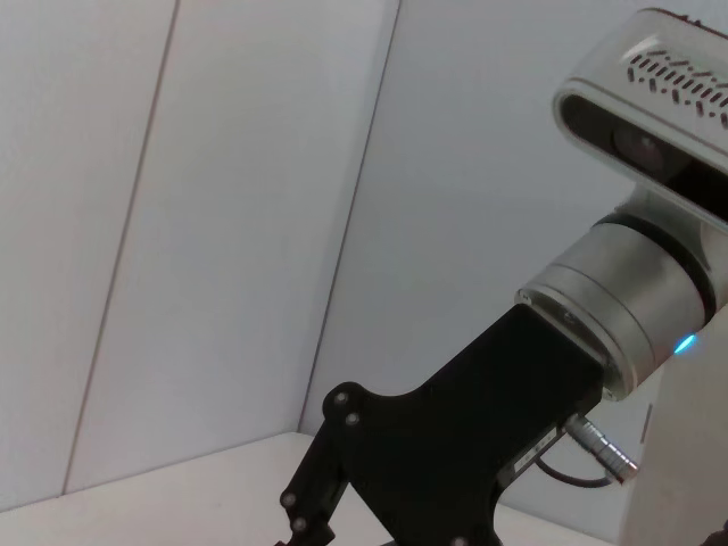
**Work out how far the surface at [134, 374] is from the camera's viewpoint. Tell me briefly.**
Around 0.559 m.

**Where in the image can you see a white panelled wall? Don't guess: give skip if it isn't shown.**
[228, 228]

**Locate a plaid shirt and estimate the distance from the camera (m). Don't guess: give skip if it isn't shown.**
skip

